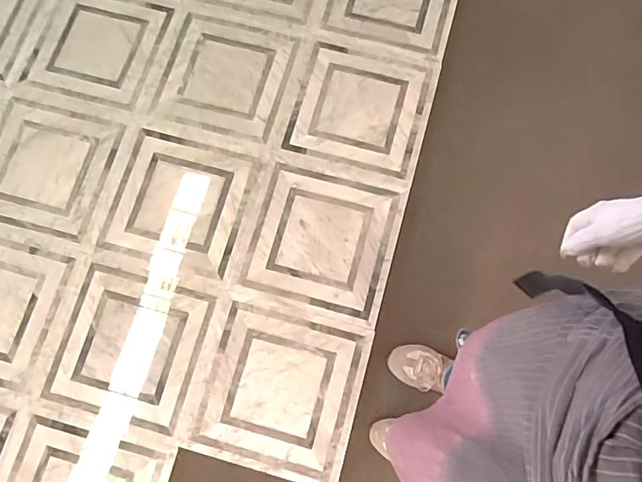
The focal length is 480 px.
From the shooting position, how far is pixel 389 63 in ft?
4.358

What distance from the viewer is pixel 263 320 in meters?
1.230

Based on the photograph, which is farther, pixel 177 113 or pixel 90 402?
pixel 177 113

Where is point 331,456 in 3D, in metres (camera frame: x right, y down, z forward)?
(0.026, 0.527, 1.166)

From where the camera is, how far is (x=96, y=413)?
1205 mm

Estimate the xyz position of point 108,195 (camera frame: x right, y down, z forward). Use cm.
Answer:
(-59.1, -12.7, 131.9)

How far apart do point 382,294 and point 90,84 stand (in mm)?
1039

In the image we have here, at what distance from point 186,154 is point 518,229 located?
0.935m

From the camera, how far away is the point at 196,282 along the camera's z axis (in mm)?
1264

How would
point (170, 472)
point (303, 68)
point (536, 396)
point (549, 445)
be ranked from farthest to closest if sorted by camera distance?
point (303, 68), point (170, 472), point (536, 396), point (549, 445)

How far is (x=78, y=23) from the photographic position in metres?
1.453

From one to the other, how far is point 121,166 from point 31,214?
0.912 feet

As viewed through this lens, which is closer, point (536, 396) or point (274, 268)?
point (536, 396)

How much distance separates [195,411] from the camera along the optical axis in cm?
120.0

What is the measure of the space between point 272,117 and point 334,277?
19.16 inches

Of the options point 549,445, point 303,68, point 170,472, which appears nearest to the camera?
point 549,445

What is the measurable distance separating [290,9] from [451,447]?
1245 millimetres

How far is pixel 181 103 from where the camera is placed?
1367 millimetres

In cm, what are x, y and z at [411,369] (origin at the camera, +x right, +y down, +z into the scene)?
(21.9, 31.3, 115.4)

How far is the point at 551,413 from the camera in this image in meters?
0.385

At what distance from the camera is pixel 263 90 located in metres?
1.329

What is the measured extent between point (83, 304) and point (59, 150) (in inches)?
17.65

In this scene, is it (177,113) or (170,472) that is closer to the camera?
(170,472)
